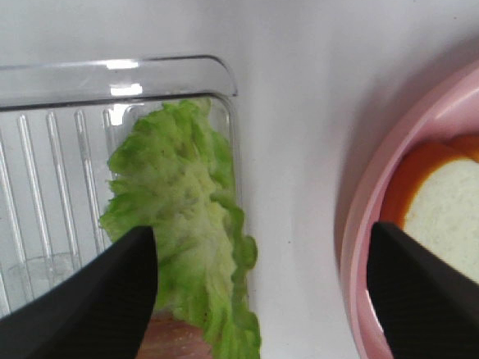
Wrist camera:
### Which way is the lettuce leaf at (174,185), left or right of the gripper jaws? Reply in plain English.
For alignment with the lettuce leaf, the direction of travel is left.

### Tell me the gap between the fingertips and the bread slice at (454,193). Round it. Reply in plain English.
The distance separating the bread slice at (454,193) from the fingertips is 11 centimetres.

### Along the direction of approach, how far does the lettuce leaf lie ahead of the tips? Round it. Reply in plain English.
To be level with the lettuce leaf, the gripper must still advance 5 centimetres.

